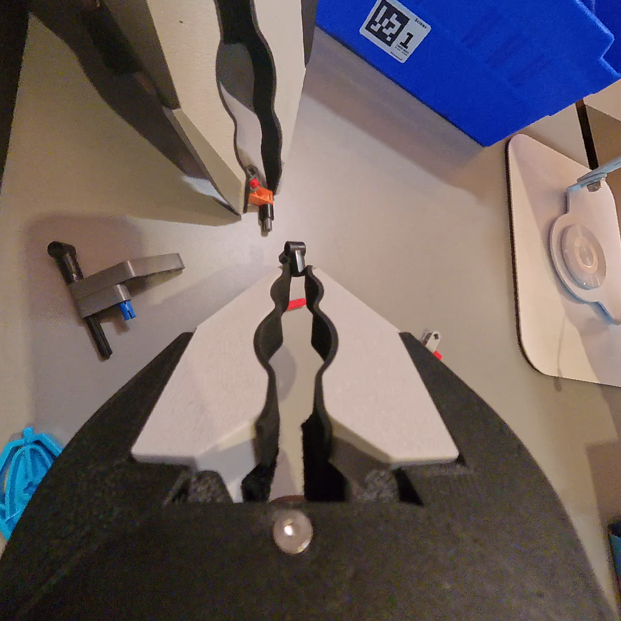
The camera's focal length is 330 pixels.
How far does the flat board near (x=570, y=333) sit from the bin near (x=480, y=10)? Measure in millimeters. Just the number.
255
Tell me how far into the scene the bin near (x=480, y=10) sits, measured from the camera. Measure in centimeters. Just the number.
20.2
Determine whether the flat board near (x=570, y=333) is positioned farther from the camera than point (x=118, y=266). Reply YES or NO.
YES
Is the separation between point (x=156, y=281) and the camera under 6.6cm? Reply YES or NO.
NO
